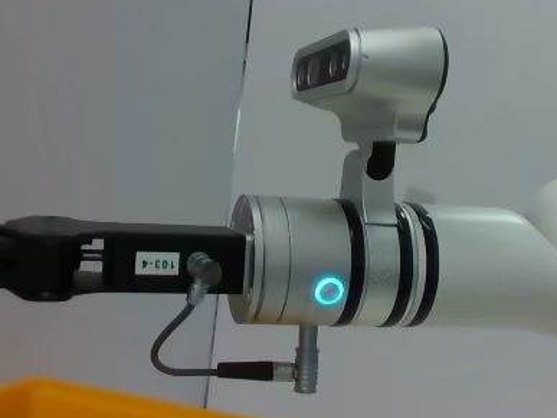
Give the range difference of the spot at <448, 154> relative to the spot at <77, 399>. Roughly is fine. Answer in a sentence. Taking the spot at <77, 399> as the reference, the spot at <448, 154> is farther away by 30cm.
Is the spot at <265, 79> nearer than 50cm to the camera or not? No
What is the distance between the spot at <77, 399> and the spot at <156, 43>, measured point to point? Roughly is fine. Answer in a sentence. The Euclidean distance from the spot at <77, 399> to the spot at <156, 43> measures 34cm.
How far is the spot at <479, 163> from where the picture was taken? Roughly is fine. Answer in a sentence. The photo places the spot at <479, 163> at a depth of 83cm.
Can you measure the spot at <265, 79> to the spot at <500, 130>? Roughly is fine. Answer in a sentence. The spot at <265, 79> and the spot at <500, 130> are 24cm apart.
